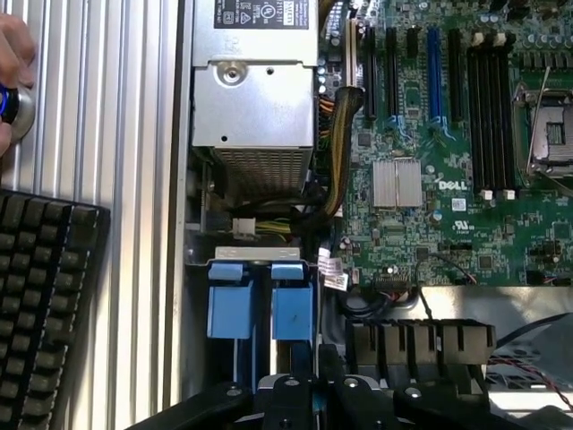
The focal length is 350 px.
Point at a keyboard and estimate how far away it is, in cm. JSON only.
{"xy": [44, 305], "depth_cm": 30.2}
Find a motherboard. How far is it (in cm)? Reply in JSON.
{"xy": [448, 178], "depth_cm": 32.5}
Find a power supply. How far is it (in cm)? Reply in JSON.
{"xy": [255, 107], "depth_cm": 18.1}
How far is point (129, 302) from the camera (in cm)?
33.8
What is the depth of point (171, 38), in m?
0.363
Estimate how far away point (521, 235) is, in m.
0.320
